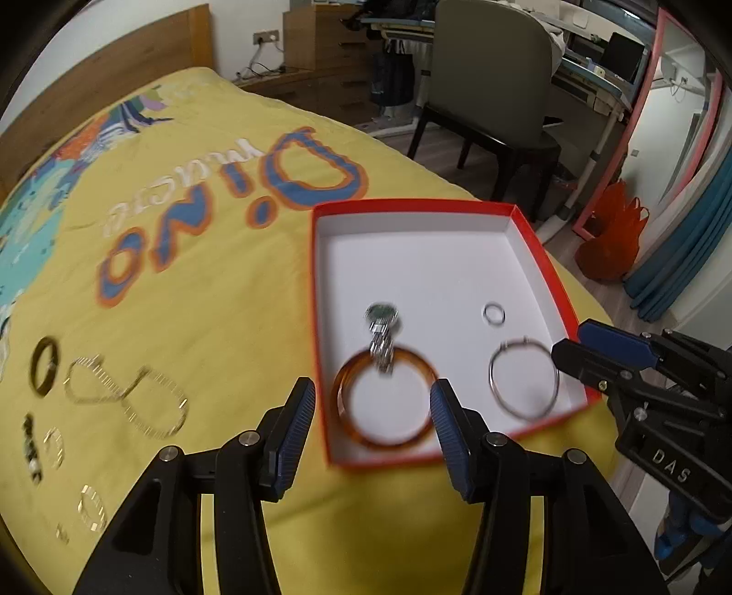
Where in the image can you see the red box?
[320, 321]

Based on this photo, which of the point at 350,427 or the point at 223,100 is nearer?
the point at 350,427

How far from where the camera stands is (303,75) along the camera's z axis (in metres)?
1.07

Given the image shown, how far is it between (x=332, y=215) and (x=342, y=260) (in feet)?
0.14

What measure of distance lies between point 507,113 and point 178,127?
0.89m

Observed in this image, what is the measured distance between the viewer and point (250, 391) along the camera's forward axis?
0.593ft

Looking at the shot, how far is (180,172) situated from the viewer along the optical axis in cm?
33.0

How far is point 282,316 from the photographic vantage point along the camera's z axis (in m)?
0.21

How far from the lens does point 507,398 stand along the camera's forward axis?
19.2 cm

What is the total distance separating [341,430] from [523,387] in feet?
0.47

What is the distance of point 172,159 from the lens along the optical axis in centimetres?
36.4

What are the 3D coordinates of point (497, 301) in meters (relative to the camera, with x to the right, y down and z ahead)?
(0.113, -0.009, 0.236)

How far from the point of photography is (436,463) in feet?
0.53

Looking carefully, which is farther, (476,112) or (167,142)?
(476,112)

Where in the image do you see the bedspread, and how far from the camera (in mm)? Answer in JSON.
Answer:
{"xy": [206, 298], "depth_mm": 215}

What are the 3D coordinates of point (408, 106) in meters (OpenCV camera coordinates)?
(0.227, -1.272, 1.398)

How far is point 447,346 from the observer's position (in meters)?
0.21

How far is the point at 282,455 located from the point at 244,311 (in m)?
0.17

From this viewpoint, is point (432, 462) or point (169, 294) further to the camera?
point (169, 294)
